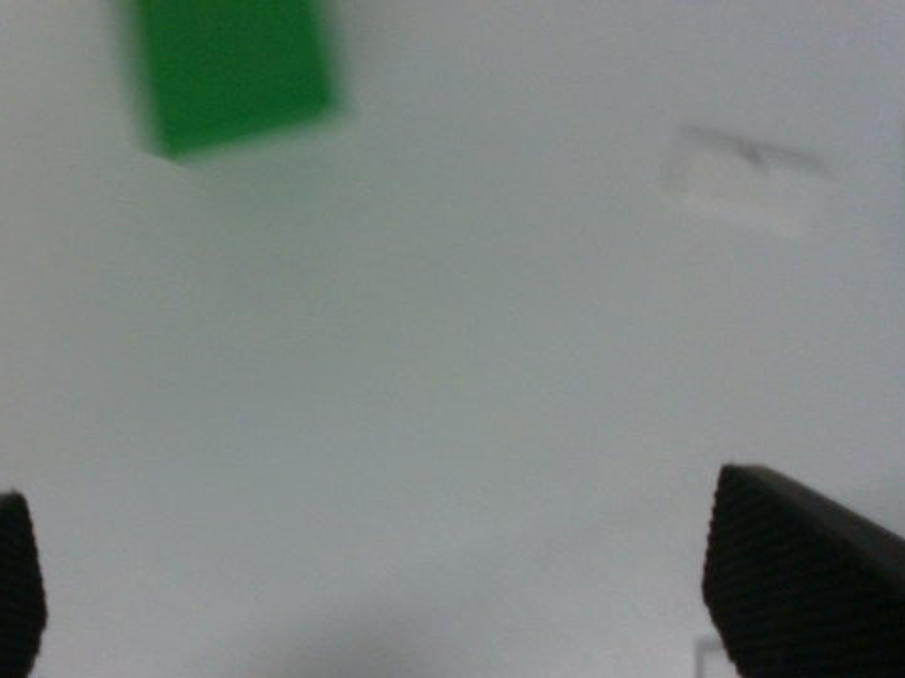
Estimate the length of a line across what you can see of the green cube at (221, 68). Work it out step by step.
Actual span ≈ 4.6 cm
Endpoints: (148, 78), (327, 56)
Span in the image = sqrt((327 - 148)^2 + (78 - 56)^2) = 180 px
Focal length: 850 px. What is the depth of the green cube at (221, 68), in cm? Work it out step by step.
Distance = focal length * actual span / span in the image = 850 * 4.6 / 180 = 21.7 cm
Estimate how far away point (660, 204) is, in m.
0.28
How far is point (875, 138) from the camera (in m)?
0.28
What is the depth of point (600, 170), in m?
0.27
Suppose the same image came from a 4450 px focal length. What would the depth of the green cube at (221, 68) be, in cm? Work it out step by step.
Distance = focal length * actual span / span in the image = 4450 * 4.6 / 180 = 113.7 cm
